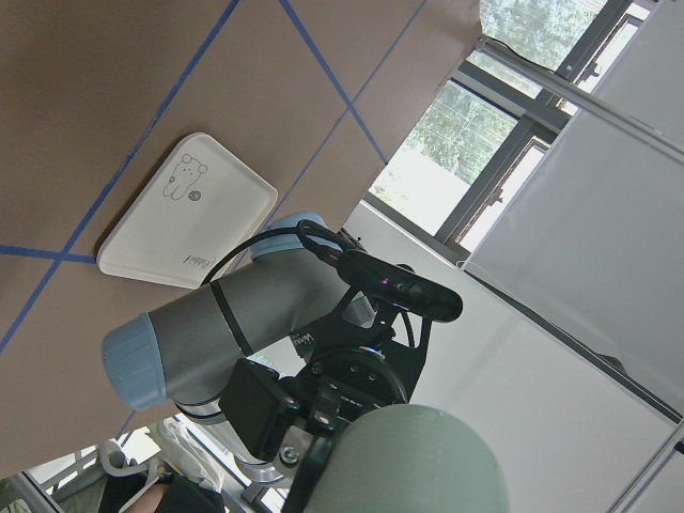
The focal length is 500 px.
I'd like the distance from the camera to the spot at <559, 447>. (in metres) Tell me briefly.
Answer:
I'd say 2.25 m.
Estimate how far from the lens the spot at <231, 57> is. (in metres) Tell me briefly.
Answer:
0.60 m or so.
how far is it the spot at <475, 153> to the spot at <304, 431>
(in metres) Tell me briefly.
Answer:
About 2.59 m.
